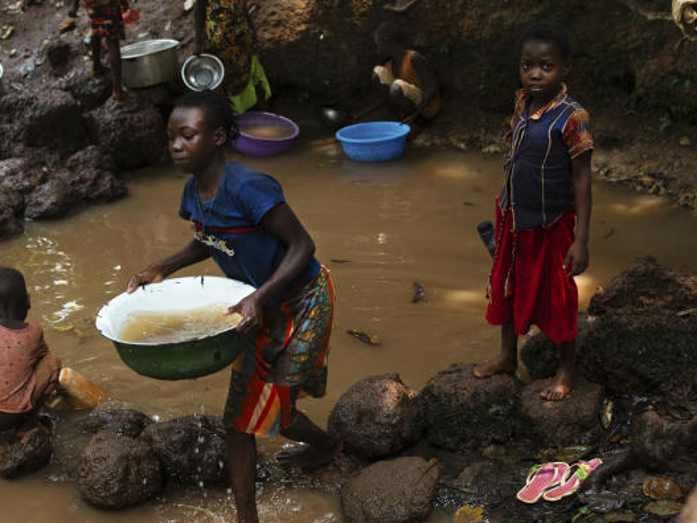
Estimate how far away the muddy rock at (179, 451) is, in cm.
358.4
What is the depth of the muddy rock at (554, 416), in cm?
361.3
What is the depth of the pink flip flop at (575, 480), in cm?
327.0
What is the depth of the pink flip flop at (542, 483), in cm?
333.5
